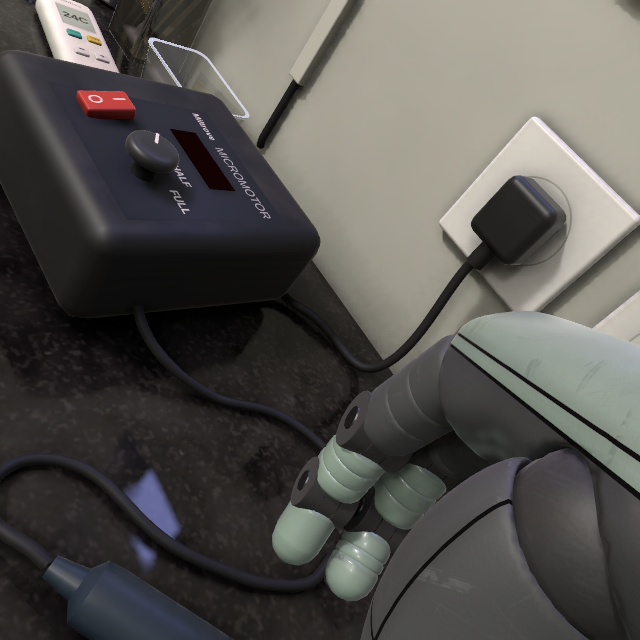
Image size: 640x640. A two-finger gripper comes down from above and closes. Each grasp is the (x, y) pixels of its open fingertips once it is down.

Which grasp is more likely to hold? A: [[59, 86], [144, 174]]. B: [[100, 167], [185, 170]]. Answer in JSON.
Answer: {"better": "B", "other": "finger_hits_object"}

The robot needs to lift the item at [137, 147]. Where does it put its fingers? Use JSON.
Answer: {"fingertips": [[97, 143], [189, 191]]}

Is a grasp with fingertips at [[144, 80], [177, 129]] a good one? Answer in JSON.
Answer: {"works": false, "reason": "misses"}

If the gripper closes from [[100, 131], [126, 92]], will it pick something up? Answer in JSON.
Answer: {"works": false, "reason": "slips"}

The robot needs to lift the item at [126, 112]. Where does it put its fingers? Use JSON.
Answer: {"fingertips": [[90, 85], [119, 132]]}

